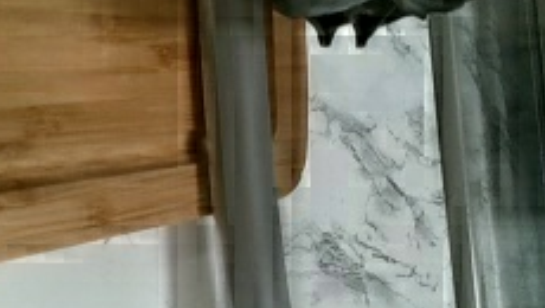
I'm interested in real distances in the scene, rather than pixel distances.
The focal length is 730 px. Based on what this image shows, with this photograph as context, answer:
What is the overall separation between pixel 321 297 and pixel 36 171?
0.126 metres

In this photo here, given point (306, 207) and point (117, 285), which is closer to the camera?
point (117, 285)

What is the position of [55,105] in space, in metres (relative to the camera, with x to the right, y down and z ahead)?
(-0.050, -0.011, 0.164)

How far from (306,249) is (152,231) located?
6.8 centimetres

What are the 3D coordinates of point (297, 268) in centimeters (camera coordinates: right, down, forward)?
(0.8, 3.9, 24.7)

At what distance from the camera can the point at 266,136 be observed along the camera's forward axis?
18.9 centimetres

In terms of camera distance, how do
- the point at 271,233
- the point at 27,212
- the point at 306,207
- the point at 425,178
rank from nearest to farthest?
the point at 27,212 → the point at 271,233 → the point at 306,207 → the point at 425,178

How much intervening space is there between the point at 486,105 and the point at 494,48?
0.084 ft

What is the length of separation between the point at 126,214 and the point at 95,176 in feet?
0.040

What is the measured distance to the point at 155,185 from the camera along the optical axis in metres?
0.182

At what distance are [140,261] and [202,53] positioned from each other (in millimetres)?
59

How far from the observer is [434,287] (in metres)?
0.307

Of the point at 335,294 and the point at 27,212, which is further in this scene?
the point at 335,294

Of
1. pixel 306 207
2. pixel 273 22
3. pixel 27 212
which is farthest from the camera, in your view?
pixel 306 207

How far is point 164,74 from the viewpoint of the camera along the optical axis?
0.189 metres

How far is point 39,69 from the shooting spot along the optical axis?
0.162 metres

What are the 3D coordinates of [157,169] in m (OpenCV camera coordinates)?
(-0.029, 0.004, 0.185)

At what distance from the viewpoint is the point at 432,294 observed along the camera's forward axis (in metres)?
0.305

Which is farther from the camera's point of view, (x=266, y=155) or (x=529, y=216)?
(x=529, y=216)

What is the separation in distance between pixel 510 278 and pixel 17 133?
237 mm

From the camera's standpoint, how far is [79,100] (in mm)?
169

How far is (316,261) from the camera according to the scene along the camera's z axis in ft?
0.836

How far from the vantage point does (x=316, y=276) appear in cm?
25.4
